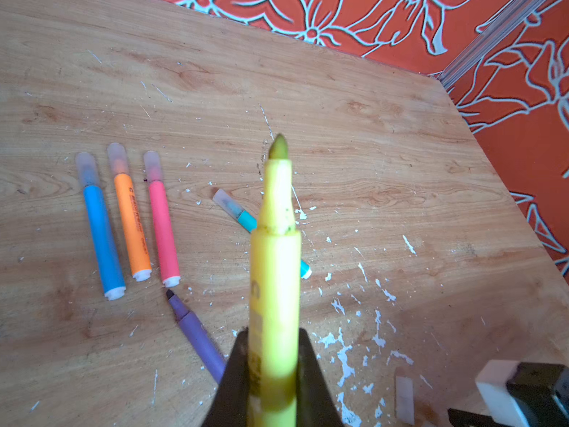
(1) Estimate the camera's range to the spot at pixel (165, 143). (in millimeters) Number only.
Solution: 272
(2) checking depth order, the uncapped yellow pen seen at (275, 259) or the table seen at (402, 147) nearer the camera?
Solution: uncapped yellow pen
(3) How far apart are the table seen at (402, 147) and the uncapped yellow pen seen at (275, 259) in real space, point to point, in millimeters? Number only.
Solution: 482
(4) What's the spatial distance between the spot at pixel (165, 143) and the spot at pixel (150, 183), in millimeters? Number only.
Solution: 59
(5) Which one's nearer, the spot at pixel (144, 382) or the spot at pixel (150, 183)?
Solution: spot at pixel (144, 382)
